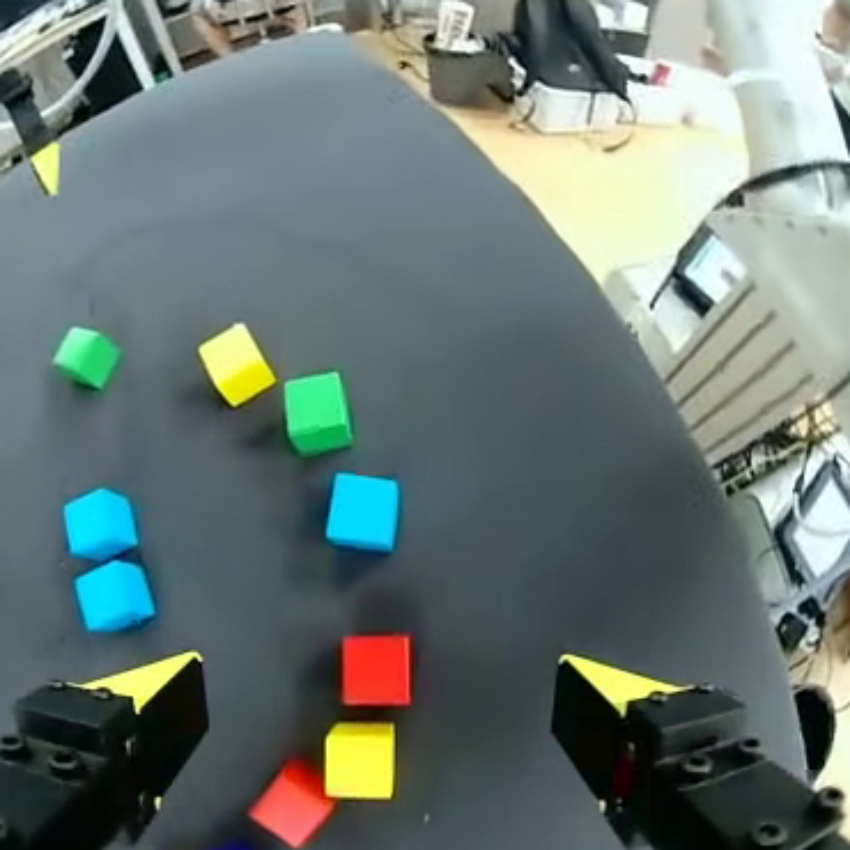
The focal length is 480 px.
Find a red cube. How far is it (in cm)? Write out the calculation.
Location: (377, 671)
Edge pixels: (343, 671), (412, 671)
Size in pixels = 412 - 343 = 69 px
Real size: about 3.1 cm
Depth = focal length * real size / size in pixels = 480 * 3.1 / 69 = 21.6 cm
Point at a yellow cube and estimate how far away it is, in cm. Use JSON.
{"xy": [359, 759], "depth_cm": 19.3}
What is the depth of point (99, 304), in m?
0.314
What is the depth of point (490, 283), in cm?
29.0
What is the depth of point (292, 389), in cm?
24.4
